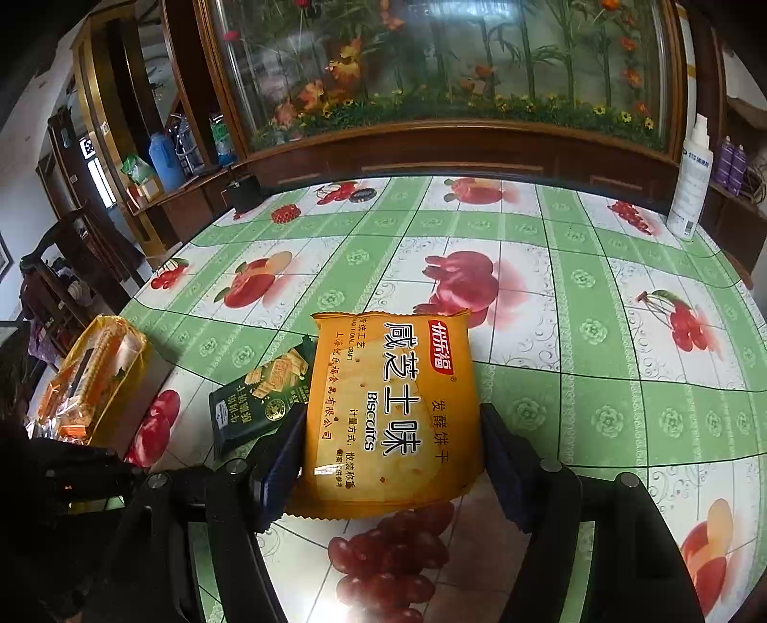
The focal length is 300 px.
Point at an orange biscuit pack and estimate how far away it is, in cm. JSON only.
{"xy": [390, 412], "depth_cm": 10.3}
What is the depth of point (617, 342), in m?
0.156
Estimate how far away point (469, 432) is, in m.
0.098
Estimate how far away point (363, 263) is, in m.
0.253
